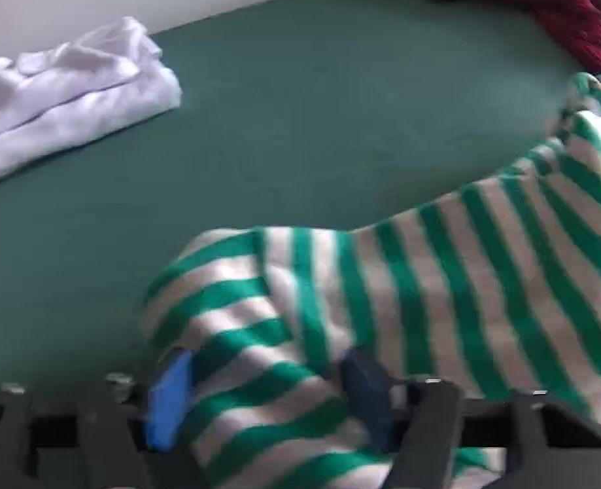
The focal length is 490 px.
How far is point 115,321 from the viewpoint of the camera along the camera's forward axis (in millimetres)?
210

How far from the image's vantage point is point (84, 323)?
0.688 feet

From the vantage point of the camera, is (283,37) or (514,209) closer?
(514,209)

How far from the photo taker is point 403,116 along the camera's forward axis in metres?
0.30

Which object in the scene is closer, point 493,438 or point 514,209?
point 493,438

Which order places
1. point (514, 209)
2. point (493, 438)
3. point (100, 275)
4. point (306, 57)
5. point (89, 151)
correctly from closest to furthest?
point (493, 438) → point (514, 209) → point (100, 275) → point (89, 151) → point (306, 57)

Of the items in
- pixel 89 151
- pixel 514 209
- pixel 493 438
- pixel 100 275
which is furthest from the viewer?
pixel 89 151

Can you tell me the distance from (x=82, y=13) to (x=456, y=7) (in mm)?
393

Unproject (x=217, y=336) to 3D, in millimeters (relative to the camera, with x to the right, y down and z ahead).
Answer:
(-26, 29, 149)

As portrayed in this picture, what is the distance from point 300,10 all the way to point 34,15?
284mm

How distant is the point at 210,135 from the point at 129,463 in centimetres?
26.6

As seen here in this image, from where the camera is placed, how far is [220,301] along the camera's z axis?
0.16 metres

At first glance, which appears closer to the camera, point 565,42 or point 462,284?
point 462,284

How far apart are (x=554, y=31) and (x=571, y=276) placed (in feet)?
1.11

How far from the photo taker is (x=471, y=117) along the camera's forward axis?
296mm

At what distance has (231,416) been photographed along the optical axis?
136 mm

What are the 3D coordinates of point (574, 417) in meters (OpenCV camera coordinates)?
(0.057, 0.035, 0.085)

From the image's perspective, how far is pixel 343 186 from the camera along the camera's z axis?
0.26 m

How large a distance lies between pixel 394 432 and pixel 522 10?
0.49 m

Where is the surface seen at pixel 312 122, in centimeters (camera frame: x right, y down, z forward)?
(0.9, -7.8, 31.0)

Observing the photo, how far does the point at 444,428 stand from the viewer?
87 millimetres

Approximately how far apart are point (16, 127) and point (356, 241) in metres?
0.28

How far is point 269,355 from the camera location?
0.480ft
